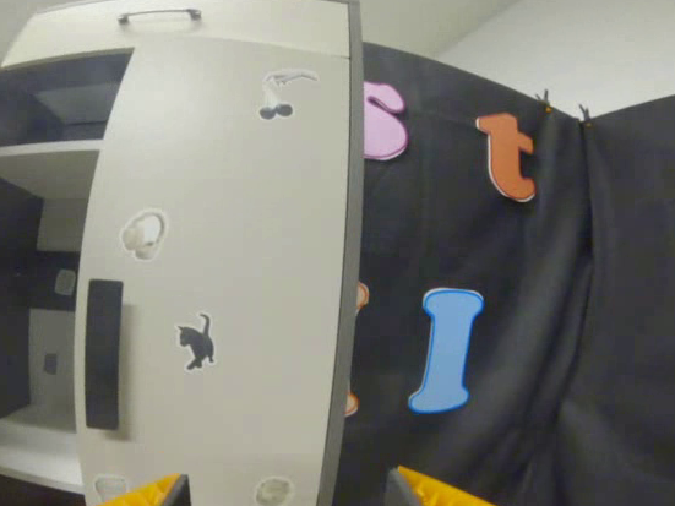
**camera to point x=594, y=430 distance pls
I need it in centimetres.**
77.8 centimetres

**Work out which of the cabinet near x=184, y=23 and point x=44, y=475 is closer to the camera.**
point x=44, y=475

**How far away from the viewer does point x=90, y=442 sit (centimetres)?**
31.3 centimetres

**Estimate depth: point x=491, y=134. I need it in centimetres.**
92.8 centimetres

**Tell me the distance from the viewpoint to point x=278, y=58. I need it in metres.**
0.437 metres

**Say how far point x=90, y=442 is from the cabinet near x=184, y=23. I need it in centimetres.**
60.1 centimetres

